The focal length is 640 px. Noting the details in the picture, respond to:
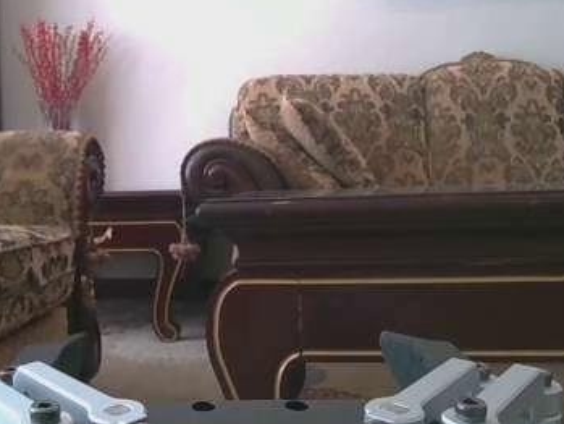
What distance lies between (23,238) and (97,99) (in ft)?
6.313

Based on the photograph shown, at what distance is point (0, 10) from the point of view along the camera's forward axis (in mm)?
2884

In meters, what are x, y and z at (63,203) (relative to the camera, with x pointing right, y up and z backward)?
(-0.499, 0.020, -1.412)

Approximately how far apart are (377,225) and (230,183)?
47.68 inches

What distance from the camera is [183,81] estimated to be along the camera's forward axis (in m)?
2.892

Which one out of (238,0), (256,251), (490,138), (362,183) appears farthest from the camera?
(238,0)

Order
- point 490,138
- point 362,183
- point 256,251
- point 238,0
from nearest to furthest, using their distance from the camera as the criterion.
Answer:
point 256,251 → point 362,183 → point 490,138 → point 238,0

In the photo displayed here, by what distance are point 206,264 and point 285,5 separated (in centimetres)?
133.3

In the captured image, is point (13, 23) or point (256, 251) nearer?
point (256, 251)

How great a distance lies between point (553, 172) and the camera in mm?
2501

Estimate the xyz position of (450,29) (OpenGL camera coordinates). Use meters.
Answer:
(0.725, 0.796, -2.869)

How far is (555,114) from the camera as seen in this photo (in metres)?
2.589

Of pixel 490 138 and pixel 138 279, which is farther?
pixel 138 279

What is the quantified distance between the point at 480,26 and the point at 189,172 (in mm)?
1596

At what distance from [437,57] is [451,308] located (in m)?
2.254

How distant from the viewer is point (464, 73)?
263.3 cm

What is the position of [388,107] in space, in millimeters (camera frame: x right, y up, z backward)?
(413, 412, -2571)

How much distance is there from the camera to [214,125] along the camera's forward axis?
2.898m

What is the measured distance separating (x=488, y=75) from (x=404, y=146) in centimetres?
44.5

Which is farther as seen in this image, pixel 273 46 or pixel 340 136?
pixel 273 46

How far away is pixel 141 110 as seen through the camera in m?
2.899

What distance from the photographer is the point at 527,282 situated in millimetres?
814

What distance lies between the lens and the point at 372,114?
2.558 m
